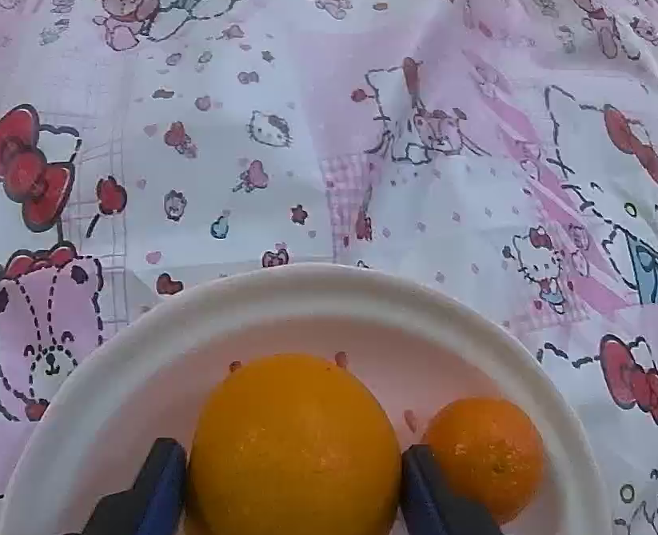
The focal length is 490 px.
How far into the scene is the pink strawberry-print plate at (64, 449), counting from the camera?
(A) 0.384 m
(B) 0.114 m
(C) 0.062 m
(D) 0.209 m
(B)
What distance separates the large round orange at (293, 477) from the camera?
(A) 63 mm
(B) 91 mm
(B)
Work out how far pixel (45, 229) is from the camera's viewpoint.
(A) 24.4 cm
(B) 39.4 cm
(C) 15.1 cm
(C)
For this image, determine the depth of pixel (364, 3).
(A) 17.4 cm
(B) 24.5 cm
(B)
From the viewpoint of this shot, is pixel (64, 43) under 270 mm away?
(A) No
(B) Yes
(B)
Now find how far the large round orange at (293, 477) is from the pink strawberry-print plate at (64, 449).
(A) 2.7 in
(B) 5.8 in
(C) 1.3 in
(A)
